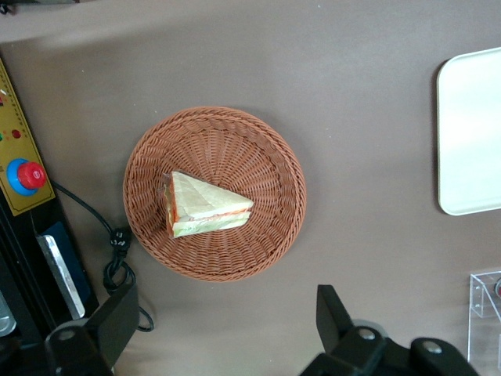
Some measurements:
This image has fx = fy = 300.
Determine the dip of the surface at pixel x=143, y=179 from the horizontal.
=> 62 deg
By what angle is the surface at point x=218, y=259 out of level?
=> 54 deg
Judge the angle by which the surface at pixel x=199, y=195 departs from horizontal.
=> 78 deg
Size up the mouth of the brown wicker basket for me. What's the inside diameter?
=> 273 mm
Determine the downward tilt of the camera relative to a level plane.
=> 74 deg
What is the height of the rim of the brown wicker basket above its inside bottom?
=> 43 mm
